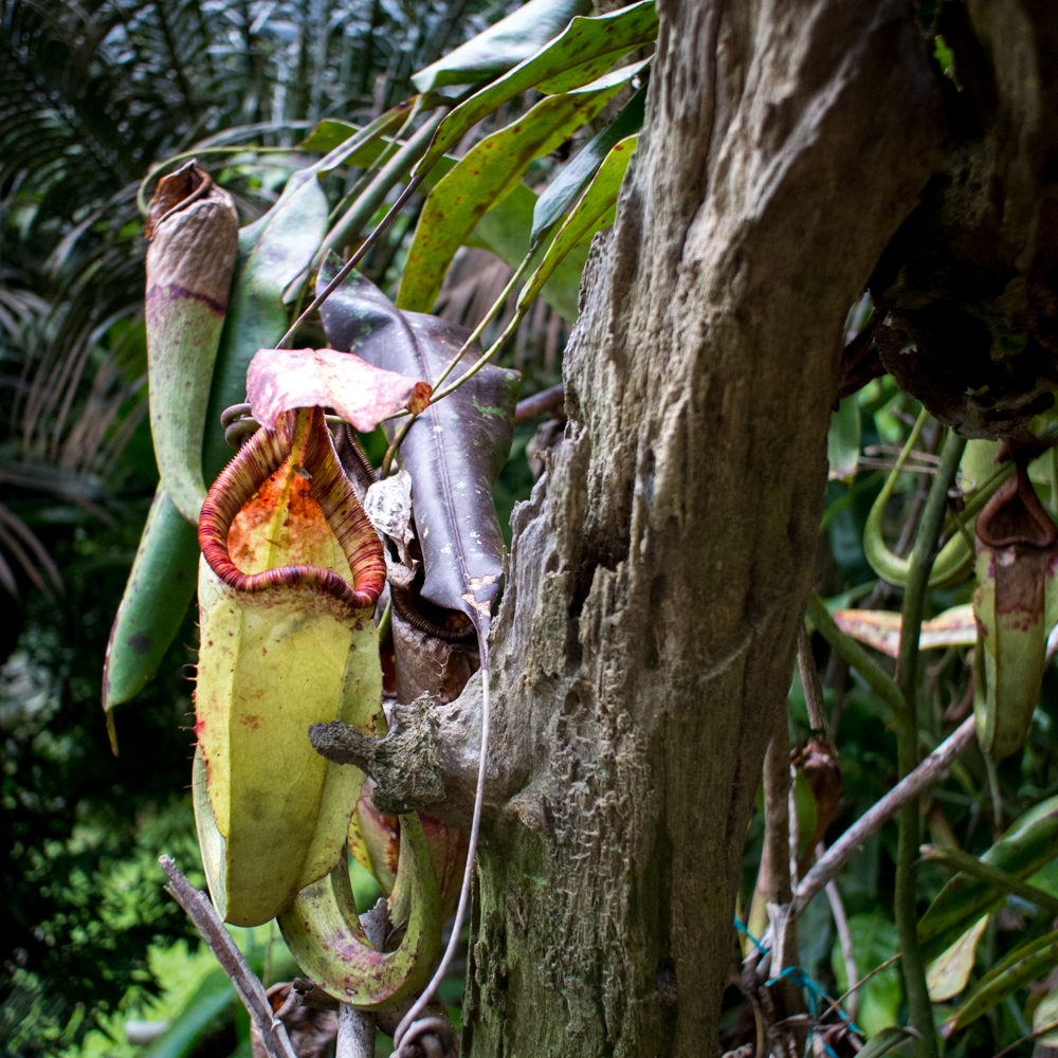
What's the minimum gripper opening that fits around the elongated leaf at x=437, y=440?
roughly 59 millimeters
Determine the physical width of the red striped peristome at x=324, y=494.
roughly 87 millimeters
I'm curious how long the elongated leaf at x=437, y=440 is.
roughly 189 millimeters
